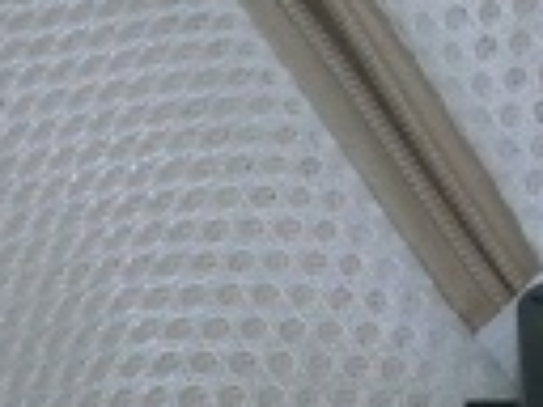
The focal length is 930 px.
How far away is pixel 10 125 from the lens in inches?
5.58

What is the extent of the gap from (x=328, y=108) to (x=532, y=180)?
1.14 inches

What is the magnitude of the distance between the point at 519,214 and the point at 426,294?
0.051 ft

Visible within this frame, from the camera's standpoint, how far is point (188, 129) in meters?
0.131

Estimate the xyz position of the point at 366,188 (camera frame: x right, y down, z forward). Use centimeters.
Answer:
(1.3, -0.2, 12.1)

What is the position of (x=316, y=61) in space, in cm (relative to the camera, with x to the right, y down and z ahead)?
(0.6, -1.9, 12.7)

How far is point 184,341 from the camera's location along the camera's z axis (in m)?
0.124

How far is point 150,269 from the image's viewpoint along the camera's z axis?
0.128 m

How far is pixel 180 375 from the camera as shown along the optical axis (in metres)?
0.122

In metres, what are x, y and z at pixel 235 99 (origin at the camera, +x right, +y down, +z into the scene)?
(-0.004, -0.014, 0.129)

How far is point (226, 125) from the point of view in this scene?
0.423 ft

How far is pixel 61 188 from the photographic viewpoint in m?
0.136

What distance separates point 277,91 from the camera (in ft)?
0.419

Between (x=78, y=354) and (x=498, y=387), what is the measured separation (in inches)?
2.36

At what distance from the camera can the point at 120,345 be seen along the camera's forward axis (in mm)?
127
